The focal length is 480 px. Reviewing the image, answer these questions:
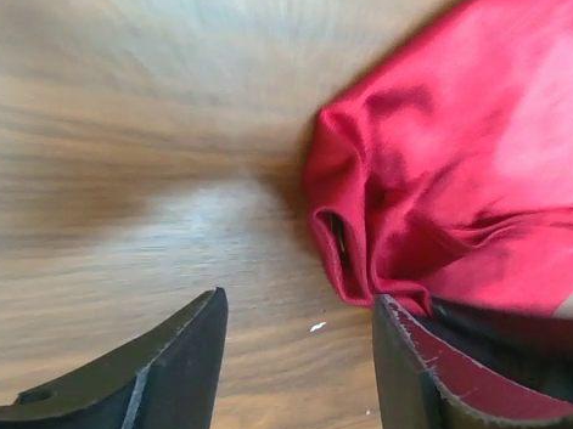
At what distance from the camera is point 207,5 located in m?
0.166

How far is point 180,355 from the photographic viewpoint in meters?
0.101

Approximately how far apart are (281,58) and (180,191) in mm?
64

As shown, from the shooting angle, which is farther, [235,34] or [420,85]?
[420,85]

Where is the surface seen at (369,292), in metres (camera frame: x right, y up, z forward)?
(0.039, -0.036, 0.219)

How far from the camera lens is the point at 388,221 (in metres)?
0.224

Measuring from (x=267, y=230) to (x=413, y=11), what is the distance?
0.113 metres

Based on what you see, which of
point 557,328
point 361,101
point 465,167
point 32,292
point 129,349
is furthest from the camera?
point 465,167

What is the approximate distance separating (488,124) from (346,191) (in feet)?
0.328

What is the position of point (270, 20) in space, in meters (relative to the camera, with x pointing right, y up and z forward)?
(-0.006, 0.071, 0.176)

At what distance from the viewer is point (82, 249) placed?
179mm

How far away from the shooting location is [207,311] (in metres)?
0.125

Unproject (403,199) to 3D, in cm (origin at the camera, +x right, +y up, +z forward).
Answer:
(5.7, 0.7, 22.6)

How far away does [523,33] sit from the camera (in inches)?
8.82

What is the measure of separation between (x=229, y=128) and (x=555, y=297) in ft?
0.928

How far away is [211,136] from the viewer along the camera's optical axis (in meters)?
0.183

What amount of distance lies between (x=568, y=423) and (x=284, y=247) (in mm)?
180

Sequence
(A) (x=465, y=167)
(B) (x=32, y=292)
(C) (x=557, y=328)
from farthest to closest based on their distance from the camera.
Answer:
(A) (x=465, y=167), (B) (x=32, y=292), (C) (x=557, y=328)

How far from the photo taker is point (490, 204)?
0.873 ft

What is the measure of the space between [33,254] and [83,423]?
0.128 meters

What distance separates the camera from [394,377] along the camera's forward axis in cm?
10.4

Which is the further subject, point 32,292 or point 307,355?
point 307,355
